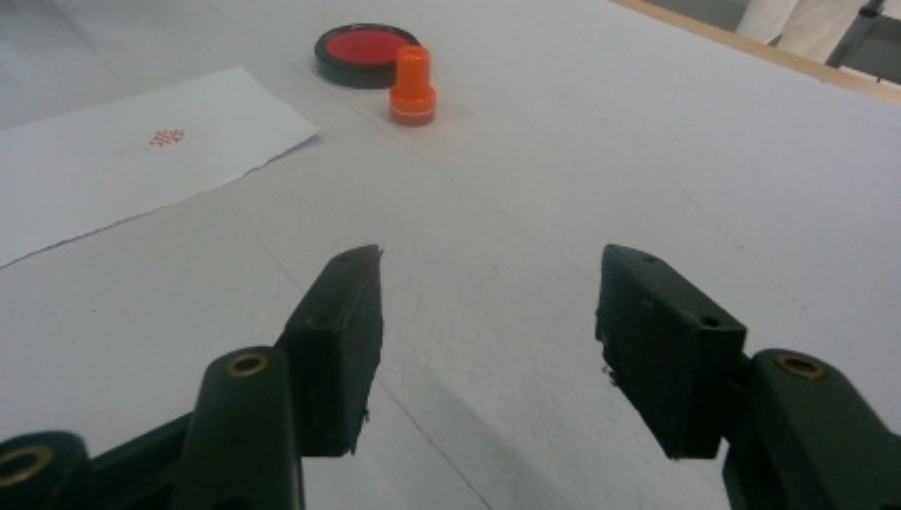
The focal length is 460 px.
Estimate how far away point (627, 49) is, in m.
0.354
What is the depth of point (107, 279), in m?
0.174
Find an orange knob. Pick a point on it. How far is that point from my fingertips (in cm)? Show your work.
Where the fingertips would meet: pixel (486, 281), depth ~ 11.2 cm
Orange knob: pixel (415, 96), depth ~ 24.9 cm
Forward = object depth - fingertip depth = 24.9 - 11.2 = 13.7 cm
Right of the fingertips ~ -2.7 cm
Down from the fingertips ~ -9.2 cm
Straight-line distance = sqrt(forward**2 + right**2 + down**2) = sqrt(13.7**2 + (-2.7)**2 + (-9.2)**2) = 16.7 cm
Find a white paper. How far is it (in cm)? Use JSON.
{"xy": [105, 164], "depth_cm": 21.9}
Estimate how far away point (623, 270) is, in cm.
9.0
